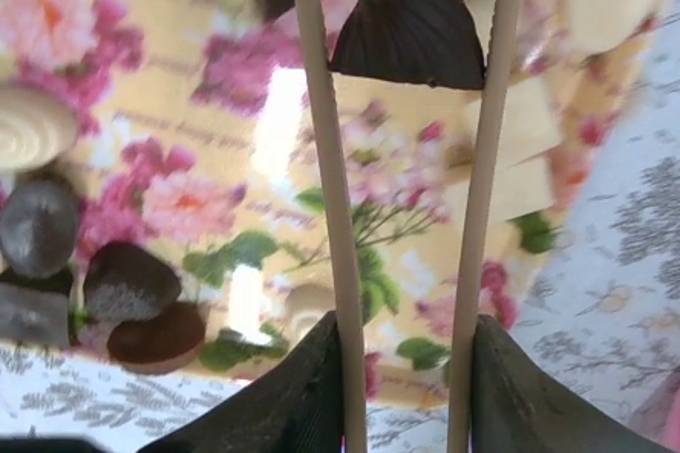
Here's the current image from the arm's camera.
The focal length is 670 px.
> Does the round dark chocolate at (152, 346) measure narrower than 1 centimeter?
No
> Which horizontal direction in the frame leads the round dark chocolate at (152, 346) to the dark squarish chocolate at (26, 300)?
Left
